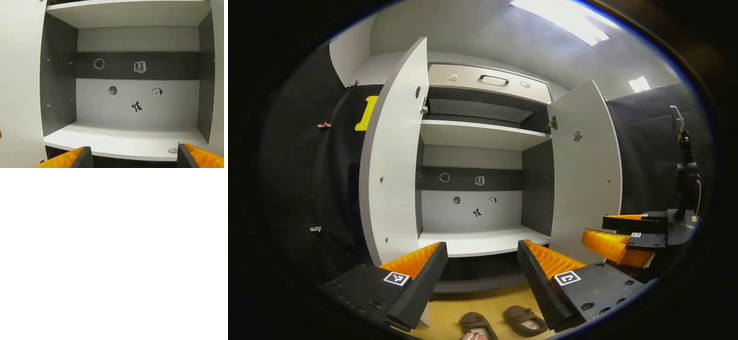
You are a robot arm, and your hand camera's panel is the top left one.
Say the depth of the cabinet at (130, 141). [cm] 54cm
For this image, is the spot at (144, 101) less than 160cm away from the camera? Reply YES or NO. YES
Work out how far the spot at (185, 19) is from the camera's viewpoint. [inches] 22in
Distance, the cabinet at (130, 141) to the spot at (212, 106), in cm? 27cm
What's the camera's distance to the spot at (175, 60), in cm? 67cm
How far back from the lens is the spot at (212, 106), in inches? 18in
